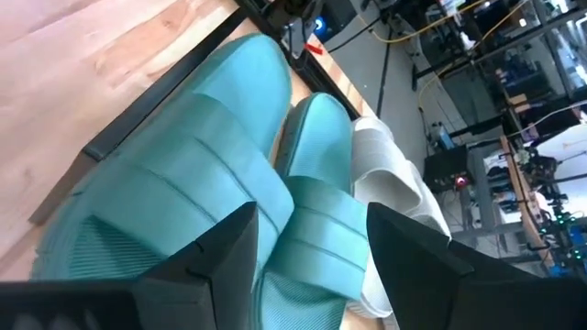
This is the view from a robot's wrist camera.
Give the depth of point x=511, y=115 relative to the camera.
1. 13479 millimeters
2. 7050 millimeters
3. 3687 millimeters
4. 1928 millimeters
3
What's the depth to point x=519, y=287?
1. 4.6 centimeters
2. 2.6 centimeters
1
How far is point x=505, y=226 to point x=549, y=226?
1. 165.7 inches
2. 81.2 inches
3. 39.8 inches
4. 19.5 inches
4
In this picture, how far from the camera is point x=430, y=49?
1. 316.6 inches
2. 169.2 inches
2
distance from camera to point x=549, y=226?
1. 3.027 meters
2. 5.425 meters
1
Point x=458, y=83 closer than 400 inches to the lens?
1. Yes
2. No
1
